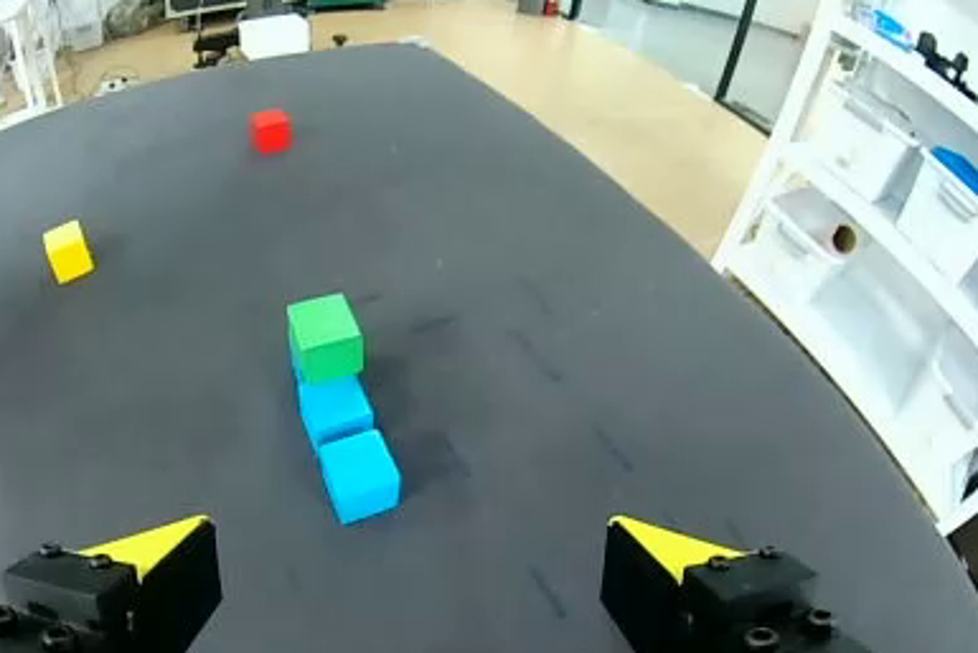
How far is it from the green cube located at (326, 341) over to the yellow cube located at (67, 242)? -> 23.7 cm
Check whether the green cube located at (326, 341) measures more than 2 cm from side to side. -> yes
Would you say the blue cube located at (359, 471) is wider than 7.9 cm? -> no
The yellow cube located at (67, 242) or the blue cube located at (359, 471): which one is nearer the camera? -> the blue cube
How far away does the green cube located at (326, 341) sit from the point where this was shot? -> 24.9 cm
